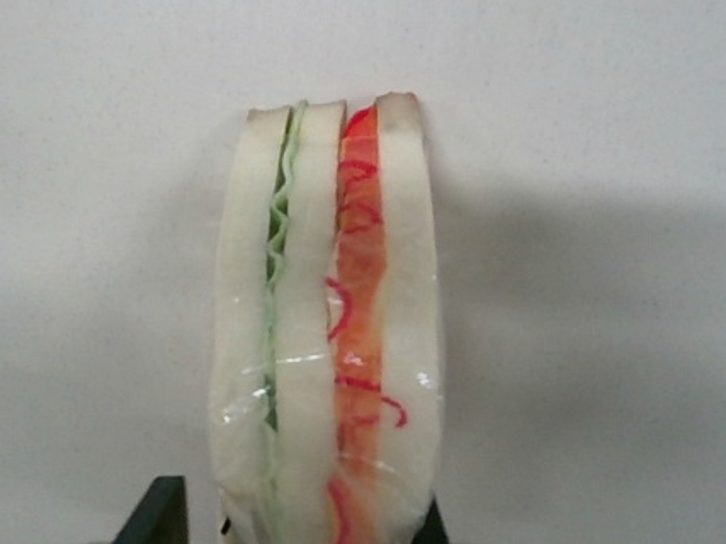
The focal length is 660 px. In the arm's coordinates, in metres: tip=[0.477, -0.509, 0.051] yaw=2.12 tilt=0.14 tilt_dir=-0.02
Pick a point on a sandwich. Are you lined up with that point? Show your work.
Sandwich: at (332, 390)
Spot straight below the gripper: (295, 507)
Gap right in the image: about 0.010 m
Gap up in the image: about 0.038 m
Image right, in the arm's axes = (cos(yaw), sin(yaw)) = (cos(2.12), sin(2.12)) = (-0.522, 0.853)
Image up, in the arm's axes = (-sin(yaw), cos(yaw)) = (-0.853, -0.522)
Move = gap right * image right + gap up * image up = 0.010 * (-0.522, 0.853) + 0.038 * (-0.853, -0.522) = (-0.038, -0.011) m
Goal = tip + move = (0.477, -0.509) + (-0.038, -0.011) = (0.439, -0.520) m
Length of the move = sqrt((-0.038)^2 + (-0.011)^2) = 0.040 m
Lined up (within 0.02 m)? 0.040 >= 0.02, so no
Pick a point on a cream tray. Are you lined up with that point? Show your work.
Cream tray: at (646, 135)
Spot straight below the gripper: (295, 507)
Gap right in the image: about 0.090 m
Gap up in the image: about 0.087 m
Image right, in the arm's axes = (cos(yaw), sin(yaw)) = (cos(2.12), sin(2.12)) = (-0.522, 0.853)
Image up, in the arm's axes = (-sin(yaw), cos(yaw)) = (-0.853, -0.522)
Move = gap right * image right + gap up * image up = 0.090 * (-0.522, 0.853) + 0.087 * (-0.853, -0.522) = (-0.121, 0.031) m
Goal = tip + move = (0.477, -0.509) + (-0.121, 0.031) = (0.356, -0.478) m
Length of the move = sqrt((-0.121)^2 + 0.031^2) = 0.125 m
Lined up (within 0.02 m)? 0.125 >= 0.02, so no
